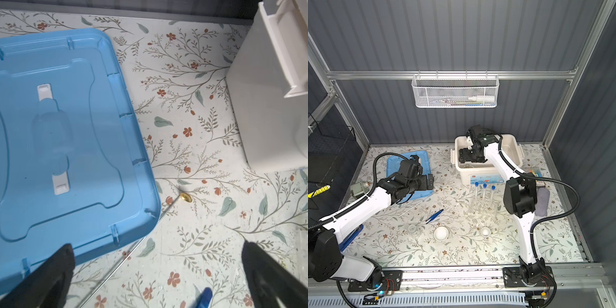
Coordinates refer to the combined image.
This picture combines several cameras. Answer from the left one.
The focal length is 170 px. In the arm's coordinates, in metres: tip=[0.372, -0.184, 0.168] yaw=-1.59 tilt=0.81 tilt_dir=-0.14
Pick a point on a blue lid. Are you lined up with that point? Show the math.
Blue lid: at (40, 149)
Where the gripper would land if lowered straight down: (143, 234)
Gap right in the image ~ -0.149 m
Gap up in the image ~ 0.105 m
Image right, in the arm's axes = (cos(yaw), sin(yaw)) = (cos(-1.59), sin(-1.59)) = (-0.019, -1.000)
Image up, in the arm's axes = (-sin(yaw), cos(yaw)) = (1.000, -0.019)
Move = gap right * image right + gap up * image up = -0.149 * (-0.019, -1.000) + 0.105 * (1.000, -0.019) = (0.108, 0.147) m
Goal = tip + move = (0.372, -0.184) + (0.108, 0.147) = (0.480, -0.037) m
Length of the move = sqrt(0.108**2 + 0.147**2) = 0.182 m
Lined up (within 0.02 m)? 0.182 >= 0.02, so no
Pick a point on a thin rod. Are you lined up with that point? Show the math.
Thin rod: at (115, 269)
Where the gripper would land if lowered straight down: (143, 234)
Gap right in the image ~ -0.034 m
Gap up in the image ~ -0.038 m
Image right, in the arm's axes = (cos(yaw), sin(yaw)) = (cos(-1.59), sin(-1.59)) = (-0.019, -1.000)
Image up, in the arm's axes = (-sin(yaw), cos(yaw)) = (1.000, -0.019)
Move = gap right * image right + gap up * image up = -0.034 * (-0.019, -1.000) + (-0.038) * (1.000, -0.019) = (-0.037, 0.035) m
Goal = tip + move = (0.372, -0.184) + (-0.037, 0.035) = (0.335, -0.149) m
Length of the move = sqrt((-0.037)**2 + 0.035**2) = 0.051 m
Lined up (within 0.02 m)? 0.051 >= 0.02, so no
